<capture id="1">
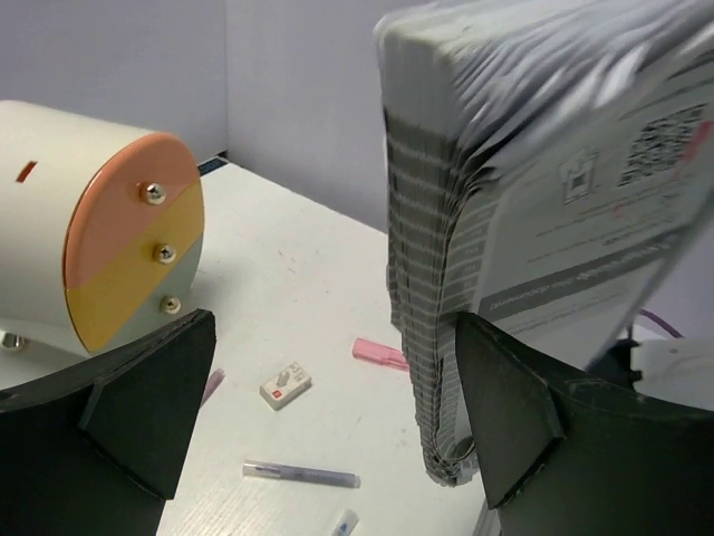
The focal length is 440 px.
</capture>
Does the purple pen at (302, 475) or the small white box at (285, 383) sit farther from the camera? small white box
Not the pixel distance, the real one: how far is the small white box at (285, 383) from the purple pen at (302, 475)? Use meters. 0.106
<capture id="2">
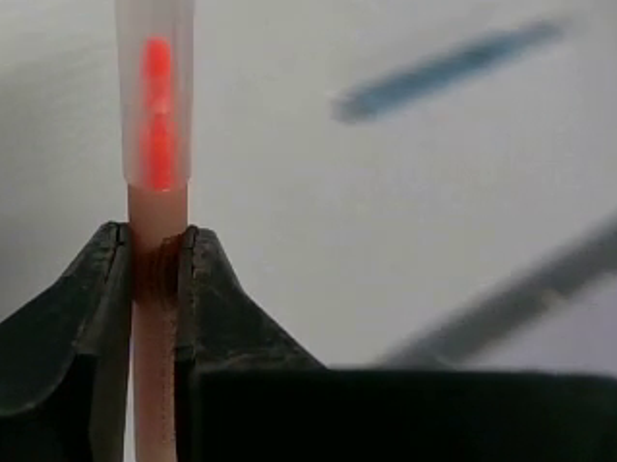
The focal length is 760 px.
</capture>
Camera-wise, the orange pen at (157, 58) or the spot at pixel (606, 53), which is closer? orange pen at (157, 58)
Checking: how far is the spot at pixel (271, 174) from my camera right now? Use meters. 0.285
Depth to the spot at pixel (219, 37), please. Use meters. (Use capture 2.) 0.256
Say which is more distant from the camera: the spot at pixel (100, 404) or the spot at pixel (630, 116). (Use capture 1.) spot at pixel (630, 116)
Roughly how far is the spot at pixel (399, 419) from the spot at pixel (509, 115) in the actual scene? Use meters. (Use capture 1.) 0.471
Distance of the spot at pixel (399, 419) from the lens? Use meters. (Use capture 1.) 0.515
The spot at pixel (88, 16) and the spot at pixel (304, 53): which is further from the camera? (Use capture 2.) spot at pixel (304, 53)
